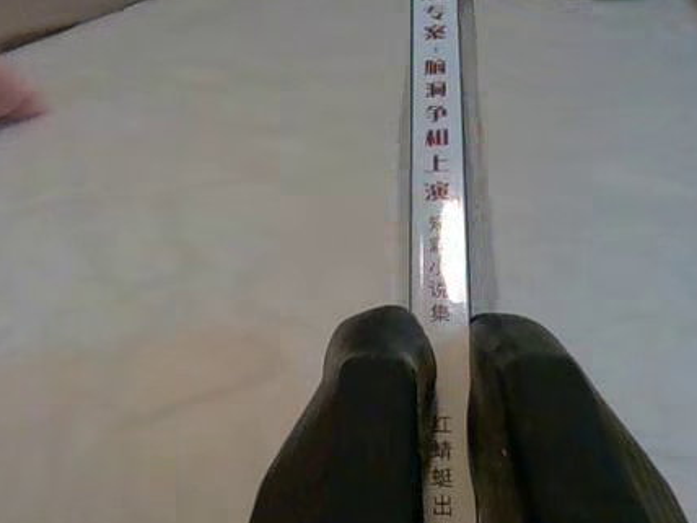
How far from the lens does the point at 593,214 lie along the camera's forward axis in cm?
50.5

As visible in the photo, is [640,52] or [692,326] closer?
[692,326]

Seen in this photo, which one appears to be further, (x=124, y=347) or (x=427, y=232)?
(x=124, y=347)

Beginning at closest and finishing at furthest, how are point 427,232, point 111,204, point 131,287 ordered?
point 427,232
point 131,287
point 111,204

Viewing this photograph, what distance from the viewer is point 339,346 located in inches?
3.53

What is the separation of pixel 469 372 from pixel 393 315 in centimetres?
1.4

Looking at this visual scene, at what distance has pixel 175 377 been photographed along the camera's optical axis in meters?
0.365

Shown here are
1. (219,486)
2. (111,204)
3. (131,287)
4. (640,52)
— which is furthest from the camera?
(640,52)

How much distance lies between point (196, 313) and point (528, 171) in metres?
0.309

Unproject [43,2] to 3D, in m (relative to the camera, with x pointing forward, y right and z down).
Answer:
(0.849, -0.377, -0.321)

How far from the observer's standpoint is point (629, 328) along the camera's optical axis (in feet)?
1.306

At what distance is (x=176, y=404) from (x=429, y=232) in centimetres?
27.2

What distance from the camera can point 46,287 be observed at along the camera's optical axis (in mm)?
426

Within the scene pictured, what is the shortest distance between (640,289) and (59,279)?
378 mm

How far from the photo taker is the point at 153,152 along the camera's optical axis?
58.2 cm

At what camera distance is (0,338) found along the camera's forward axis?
387 millimetres

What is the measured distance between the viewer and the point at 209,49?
813mm

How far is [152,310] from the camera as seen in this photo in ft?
1.345

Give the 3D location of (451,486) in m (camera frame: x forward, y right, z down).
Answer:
(0.086, 0.014, 0.030)

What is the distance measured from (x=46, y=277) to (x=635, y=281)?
38.6 cm

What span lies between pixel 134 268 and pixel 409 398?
0.402 m

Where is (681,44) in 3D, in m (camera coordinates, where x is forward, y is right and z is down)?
(0.838, 0.432, -0.281)

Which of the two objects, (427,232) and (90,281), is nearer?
(427,232)
